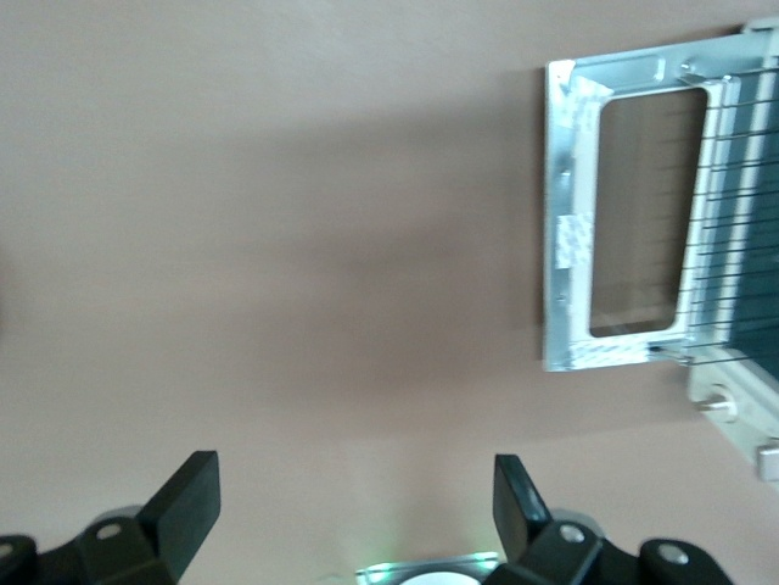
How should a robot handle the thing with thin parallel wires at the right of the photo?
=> It should grip the sturdy frame gently and avoid pulling on the thin wires, which could bend.
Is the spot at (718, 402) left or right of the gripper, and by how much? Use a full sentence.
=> Seen from the wrist camera, the spot at (718, 402) is offset from the fingertips by 313 millimeters to the right.
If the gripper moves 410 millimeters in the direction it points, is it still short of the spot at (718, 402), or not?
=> no
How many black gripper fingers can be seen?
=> Two black gripper fingers can be seen.
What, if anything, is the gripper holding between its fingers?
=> The gripper isn't holding anything; the space between its fingers is empty.
